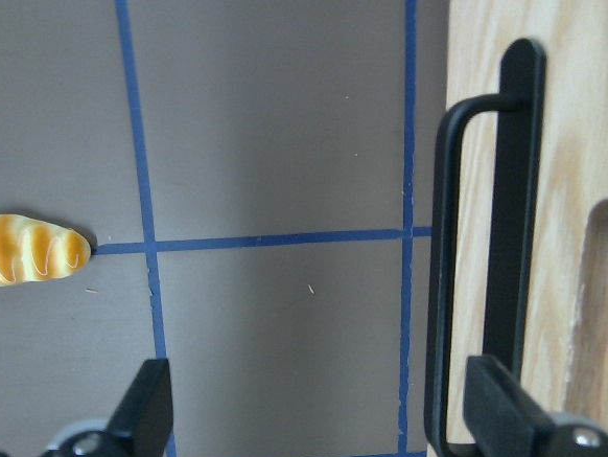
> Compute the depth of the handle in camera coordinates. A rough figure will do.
Roughly 22 cm.
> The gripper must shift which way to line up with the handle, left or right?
Right.
